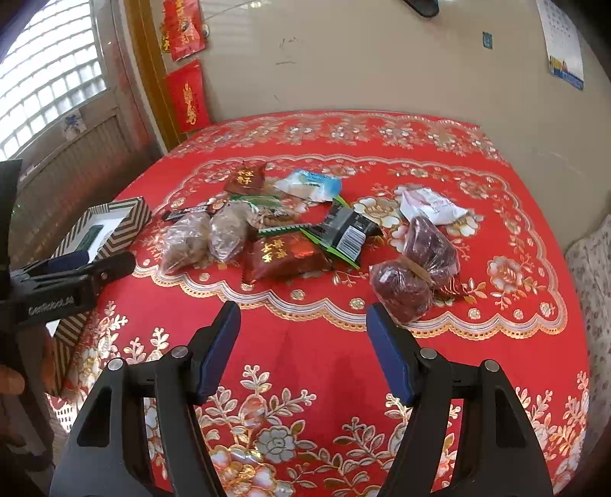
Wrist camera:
grip width for the red-brown packet at x=285, y=256 ... 3.8 centimeters
the red-brown packet at x=285, y=256 span ... 6.7 centimeters
real distance the red-brown packet at x=285, y=256 to the white packet at x=423, y=200 ... 15.1 centimeters
